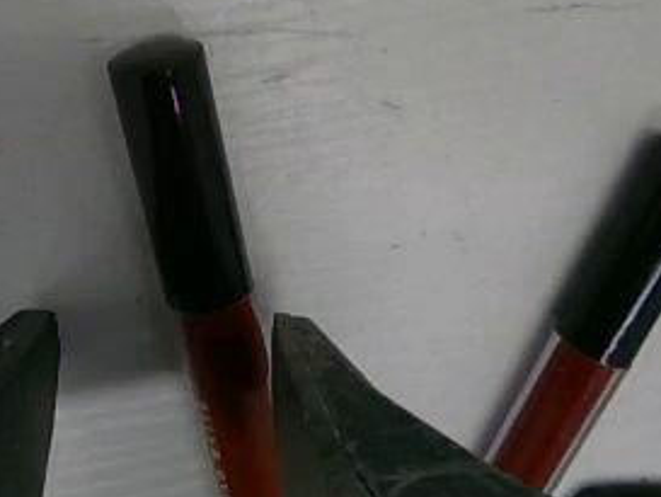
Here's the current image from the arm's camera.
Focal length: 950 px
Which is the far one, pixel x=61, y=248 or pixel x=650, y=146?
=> pixel x=650, y=146
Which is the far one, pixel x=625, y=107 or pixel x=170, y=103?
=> pixel x=625, y=107
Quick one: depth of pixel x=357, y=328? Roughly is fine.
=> 17cm
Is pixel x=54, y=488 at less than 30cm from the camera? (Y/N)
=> Y
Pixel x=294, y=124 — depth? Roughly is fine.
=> 14cm
